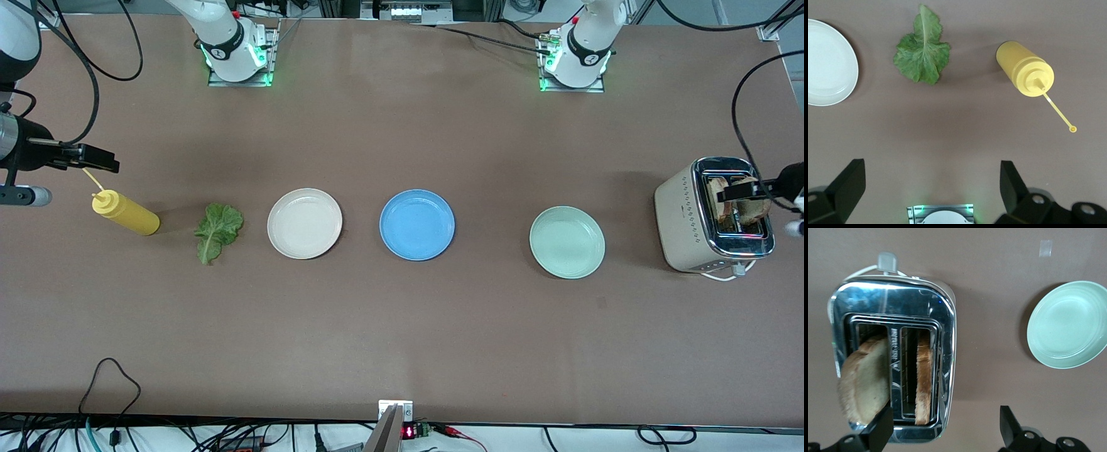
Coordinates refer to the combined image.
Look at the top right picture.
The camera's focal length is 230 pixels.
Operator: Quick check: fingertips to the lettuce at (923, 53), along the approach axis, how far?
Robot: roughly 35.1 cm
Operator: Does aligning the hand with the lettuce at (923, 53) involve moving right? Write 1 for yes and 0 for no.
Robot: 0
